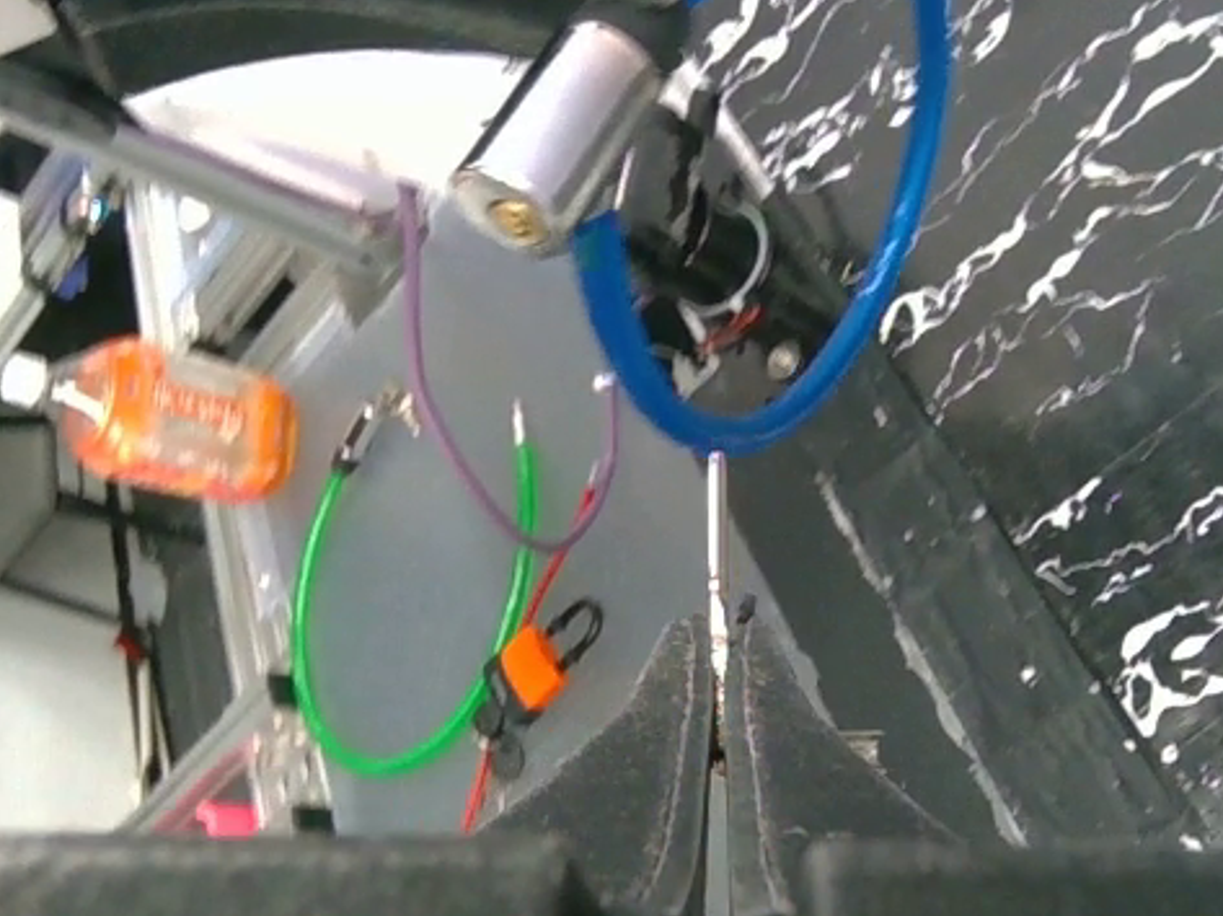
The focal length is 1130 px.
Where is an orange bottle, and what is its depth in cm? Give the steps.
Position in the image: (182, 425)
Endpoints: (129, 485), (166, 353)
Size in the image = sqrt((166 - 129)**2 + (485 - 353)**2) = 137 px
Physical size ~ 10.2 cm
Depth = focal length * physical size / size in the image = 1130 * 10.2 / 137 = 84.1 cm
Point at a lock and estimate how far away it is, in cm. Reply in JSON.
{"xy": [526, 674], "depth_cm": 65.4}
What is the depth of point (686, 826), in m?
0.080
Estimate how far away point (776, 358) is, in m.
0.608
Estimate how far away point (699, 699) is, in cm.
10.9
